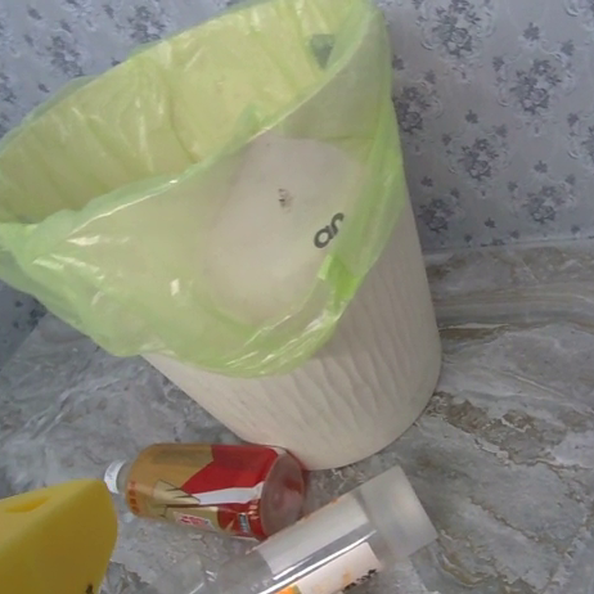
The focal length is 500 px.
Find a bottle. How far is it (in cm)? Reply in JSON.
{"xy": [243, 491], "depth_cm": 37.3}
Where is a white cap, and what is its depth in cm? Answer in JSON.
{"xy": [112, 472], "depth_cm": 45.1}
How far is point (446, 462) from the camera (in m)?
0.408
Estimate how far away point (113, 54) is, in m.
0.513
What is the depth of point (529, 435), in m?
0.401
